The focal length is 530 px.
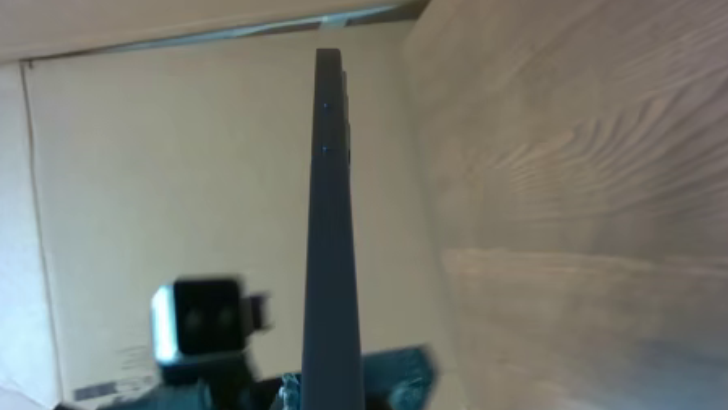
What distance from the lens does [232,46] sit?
91.8cm

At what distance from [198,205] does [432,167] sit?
0.403m

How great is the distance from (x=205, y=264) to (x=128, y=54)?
38.1 centimetres

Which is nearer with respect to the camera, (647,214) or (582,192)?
(647,214)

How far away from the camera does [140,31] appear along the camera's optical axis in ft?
2.660

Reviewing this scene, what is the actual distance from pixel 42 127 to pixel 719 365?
95.4 cm

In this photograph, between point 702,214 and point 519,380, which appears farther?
point 519,380

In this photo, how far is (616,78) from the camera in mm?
432

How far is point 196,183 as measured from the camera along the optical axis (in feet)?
2.925

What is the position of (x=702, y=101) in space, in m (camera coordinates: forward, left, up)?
(0.357, -0.225, 0.069)

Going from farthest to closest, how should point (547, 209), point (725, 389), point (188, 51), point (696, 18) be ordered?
point (188, 51), point (547, 209), point (725, 389), point (696, 18)

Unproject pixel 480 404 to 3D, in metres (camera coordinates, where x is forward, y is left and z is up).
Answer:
(0.880, -0.196, -0.337)

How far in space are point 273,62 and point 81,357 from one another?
59.2cm

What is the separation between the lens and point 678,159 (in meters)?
0.384

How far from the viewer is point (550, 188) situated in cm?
55.6

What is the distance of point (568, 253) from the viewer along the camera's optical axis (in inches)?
21.52

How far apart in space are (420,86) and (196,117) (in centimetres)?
38.4

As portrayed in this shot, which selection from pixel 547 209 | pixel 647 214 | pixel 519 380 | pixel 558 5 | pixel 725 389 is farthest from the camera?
pixel 519 380

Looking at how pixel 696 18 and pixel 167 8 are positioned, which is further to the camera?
pixel 167 8

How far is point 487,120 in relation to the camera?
67.3cm

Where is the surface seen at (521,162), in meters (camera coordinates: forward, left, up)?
(0.608, -0.179, 0.048)

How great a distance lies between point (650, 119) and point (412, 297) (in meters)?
0.601

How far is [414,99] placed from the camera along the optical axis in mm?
940
